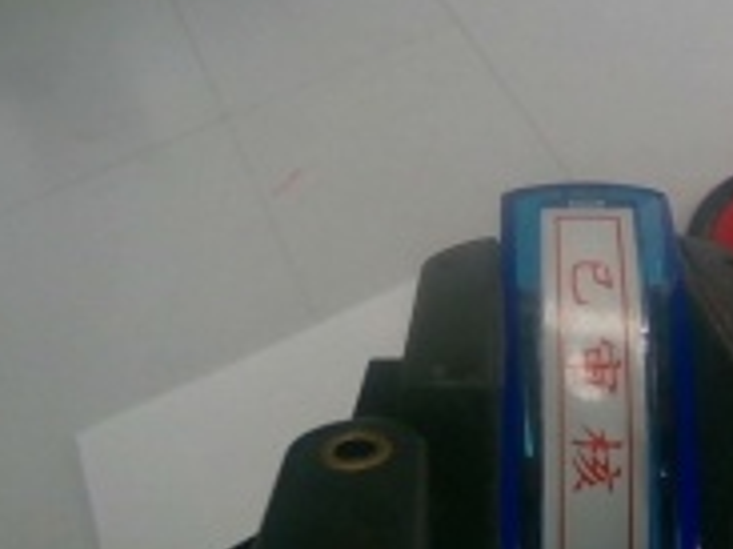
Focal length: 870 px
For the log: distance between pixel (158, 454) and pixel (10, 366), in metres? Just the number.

0.062

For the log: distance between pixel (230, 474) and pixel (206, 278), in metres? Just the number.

0.067

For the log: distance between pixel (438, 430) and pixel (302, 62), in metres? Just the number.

0.272

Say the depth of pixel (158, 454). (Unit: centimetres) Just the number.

25.6

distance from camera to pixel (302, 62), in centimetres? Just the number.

33.0

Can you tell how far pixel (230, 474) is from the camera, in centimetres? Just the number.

24.7

